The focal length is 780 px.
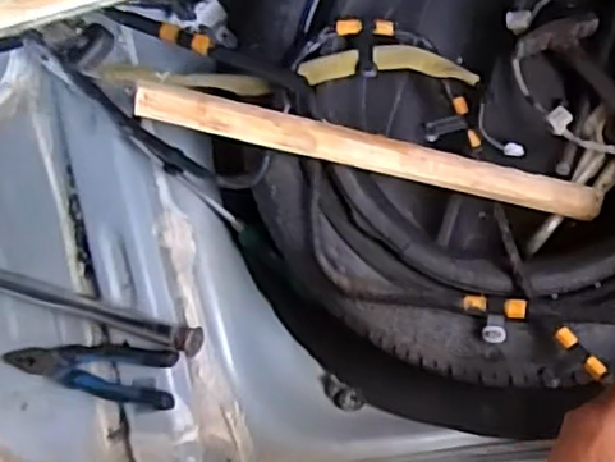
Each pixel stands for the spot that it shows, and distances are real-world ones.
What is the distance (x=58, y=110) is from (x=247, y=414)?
36.3 cm

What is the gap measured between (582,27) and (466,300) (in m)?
0.306

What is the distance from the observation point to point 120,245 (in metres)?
0.834

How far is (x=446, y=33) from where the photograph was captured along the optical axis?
0.814 metres

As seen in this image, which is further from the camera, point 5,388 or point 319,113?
point 5,388

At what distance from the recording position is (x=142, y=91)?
0.728 m

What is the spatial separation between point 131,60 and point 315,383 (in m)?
0.384

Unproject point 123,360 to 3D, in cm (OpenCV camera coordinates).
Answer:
(-18.2, 13.3, 84.4)

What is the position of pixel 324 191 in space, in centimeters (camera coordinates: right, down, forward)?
(1.9, -3.7, 75.4)

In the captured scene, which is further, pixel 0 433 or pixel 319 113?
pixel 0 433

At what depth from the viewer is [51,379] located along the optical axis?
0.844m

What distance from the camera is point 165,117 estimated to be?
736 mm

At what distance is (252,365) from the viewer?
0.829m

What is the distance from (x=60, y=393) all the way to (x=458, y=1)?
0.575 meters

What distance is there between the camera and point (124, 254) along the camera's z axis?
0.832 metres

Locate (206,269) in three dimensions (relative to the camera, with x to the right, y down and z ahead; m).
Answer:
(-0.098, 0.040, 0.829)

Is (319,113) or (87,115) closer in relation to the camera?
(319,113)

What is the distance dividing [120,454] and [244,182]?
0.304 meters

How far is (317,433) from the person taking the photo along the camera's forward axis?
0.811 meters

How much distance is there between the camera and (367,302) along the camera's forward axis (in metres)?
0.733

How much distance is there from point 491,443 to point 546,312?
7.20 inches
